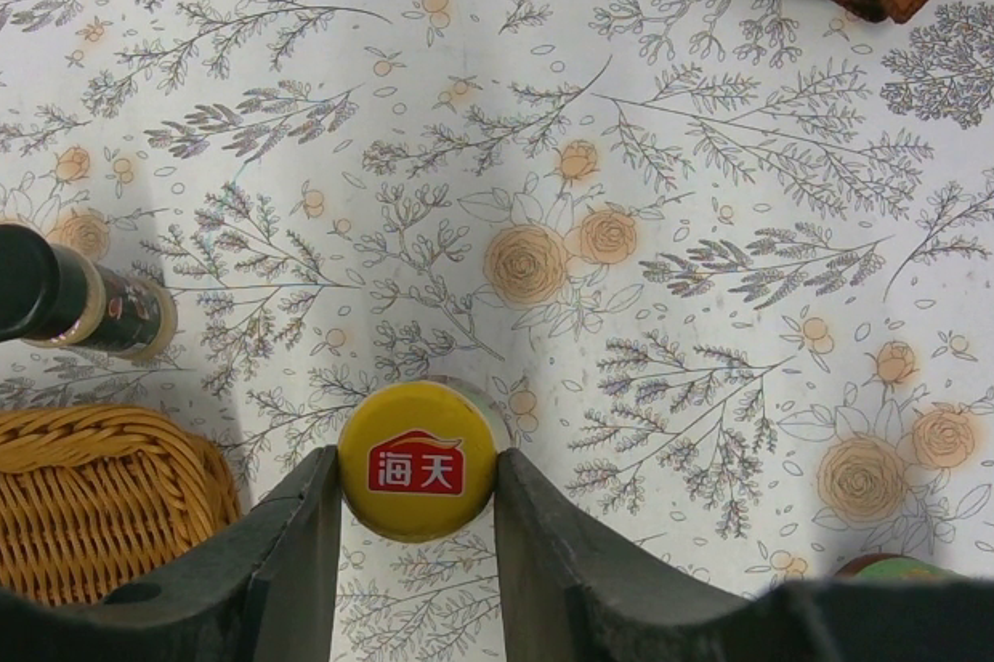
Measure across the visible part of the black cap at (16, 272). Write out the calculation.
Physical size ≈ 3.9 cm
Edges: (16, 225), (16, 337)
Size in pixels = 337 − 225 = 112 px
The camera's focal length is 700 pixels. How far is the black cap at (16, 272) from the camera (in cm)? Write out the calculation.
Depth = focal length × physical size / size in pixels = 700 × 3.9 / 112 = 24.4 cm
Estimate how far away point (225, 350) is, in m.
0.338
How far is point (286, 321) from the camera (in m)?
0.337
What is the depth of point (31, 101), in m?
0.354
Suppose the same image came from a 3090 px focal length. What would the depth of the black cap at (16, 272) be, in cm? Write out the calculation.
Depth = focal length × physical size / size in pixels = 3090 × 3.9 / 112 = 107.6 cm
